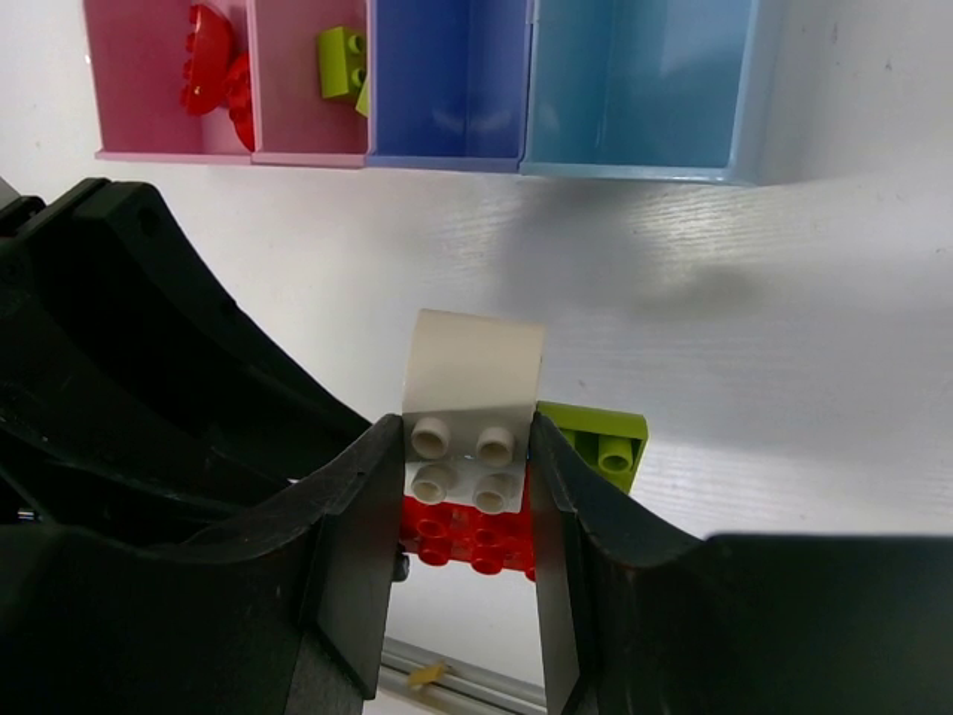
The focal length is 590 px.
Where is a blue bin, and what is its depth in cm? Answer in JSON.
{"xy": [448, 58], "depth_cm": 27.8}
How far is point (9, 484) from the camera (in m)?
0.13
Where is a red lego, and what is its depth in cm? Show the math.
Pixel: (210, 43)
Endpoints: (189, 58), (230, 62)
Apparent span = √((230 − 189)² + (62 − 58)²) = 41 px
True span ≈ 2.3 cm
Depth = focal length × true span ÷ apparent span = 590 × 2.3 ÷ 41 = 33.1 cm
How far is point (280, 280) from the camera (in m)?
0.40
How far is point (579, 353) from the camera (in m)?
0.30
